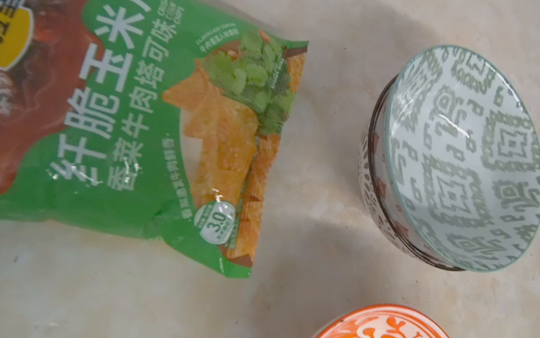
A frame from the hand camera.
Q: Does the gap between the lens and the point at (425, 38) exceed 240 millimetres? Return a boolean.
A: true
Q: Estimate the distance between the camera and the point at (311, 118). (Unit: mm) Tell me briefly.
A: Approximately 252 millimetres.
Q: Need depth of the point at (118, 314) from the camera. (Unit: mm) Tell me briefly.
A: Looks like 203 millimetres.
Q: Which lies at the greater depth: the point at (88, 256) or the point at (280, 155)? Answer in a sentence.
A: That would be the point at (280, 155).
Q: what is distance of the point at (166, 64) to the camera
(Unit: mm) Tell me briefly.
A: Looks like 193 millimetres.
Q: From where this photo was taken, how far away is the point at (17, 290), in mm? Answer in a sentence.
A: That's 195 millimetres.
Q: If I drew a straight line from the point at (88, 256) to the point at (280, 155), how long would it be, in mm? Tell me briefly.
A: Close to 106 millimetres.
